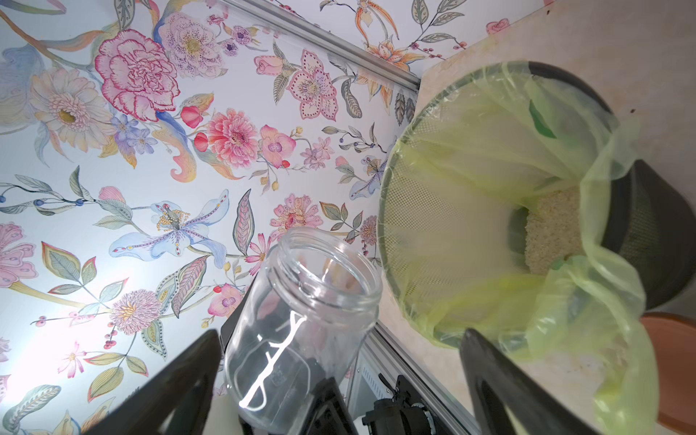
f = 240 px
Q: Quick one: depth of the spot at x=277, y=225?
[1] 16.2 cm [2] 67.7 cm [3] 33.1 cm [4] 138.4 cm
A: 2
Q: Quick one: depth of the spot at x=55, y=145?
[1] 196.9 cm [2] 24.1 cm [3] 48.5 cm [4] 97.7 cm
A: 3
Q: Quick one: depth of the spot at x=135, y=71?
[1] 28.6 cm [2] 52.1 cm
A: 2
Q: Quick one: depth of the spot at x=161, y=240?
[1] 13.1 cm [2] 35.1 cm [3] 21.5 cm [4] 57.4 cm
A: 4
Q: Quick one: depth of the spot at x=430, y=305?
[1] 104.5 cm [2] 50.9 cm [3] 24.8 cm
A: 3
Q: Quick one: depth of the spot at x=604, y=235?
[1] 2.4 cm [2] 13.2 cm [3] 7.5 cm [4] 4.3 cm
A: 2
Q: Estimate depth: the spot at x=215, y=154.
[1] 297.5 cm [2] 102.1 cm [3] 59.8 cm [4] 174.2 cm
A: 3
